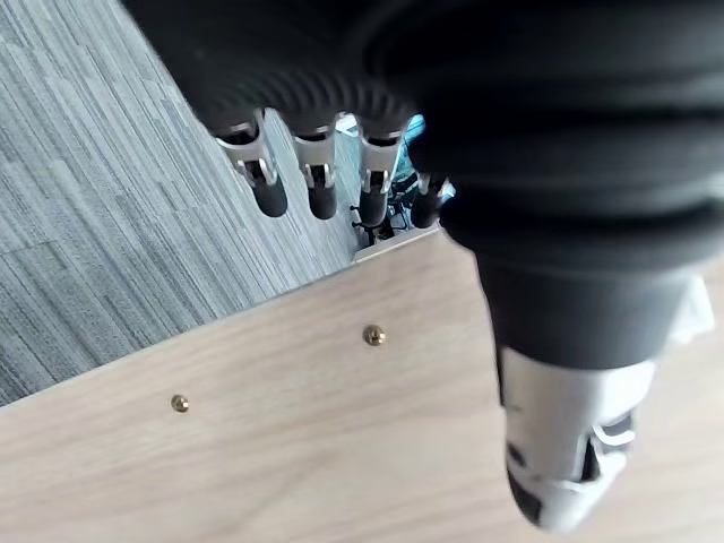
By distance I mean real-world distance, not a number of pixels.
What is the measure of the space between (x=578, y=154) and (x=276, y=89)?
0.058m

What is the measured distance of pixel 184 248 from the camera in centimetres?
107.3

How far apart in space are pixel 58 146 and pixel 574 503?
1181 millimetres

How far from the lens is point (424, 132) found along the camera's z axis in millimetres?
57

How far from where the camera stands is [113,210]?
91.0 centimetres

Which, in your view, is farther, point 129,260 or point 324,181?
point 129,260

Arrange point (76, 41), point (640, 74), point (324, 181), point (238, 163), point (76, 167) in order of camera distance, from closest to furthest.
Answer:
1. point (640, 74)
2. point (238, 163)
3. point (324, 181)
4. point (76, 167)
5. point (76, 41)

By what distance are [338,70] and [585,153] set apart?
4.4cm

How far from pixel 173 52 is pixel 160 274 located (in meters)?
1.065

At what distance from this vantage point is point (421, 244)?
4.23 inches

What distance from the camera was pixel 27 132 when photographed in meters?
0.781

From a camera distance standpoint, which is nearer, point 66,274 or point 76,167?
point 66,274

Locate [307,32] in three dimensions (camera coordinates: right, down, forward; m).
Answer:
(-0.010, -0.039, 0.054)

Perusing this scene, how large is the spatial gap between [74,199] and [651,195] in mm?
1107

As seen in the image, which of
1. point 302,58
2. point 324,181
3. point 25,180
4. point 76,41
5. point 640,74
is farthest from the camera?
point 76,41

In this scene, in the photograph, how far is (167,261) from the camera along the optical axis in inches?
39.59

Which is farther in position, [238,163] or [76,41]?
[76,41]

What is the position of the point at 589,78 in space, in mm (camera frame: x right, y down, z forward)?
(25, -23, 39)

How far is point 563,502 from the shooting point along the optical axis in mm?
68

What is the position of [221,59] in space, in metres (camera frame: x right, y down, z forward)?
(-0.028, -0.041, 0.063)

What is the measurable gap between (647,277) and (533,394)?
26 millimetres

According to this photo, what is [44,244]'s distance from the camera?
73.6 cm

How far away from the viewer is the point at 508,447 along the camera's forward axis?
0.074 metres
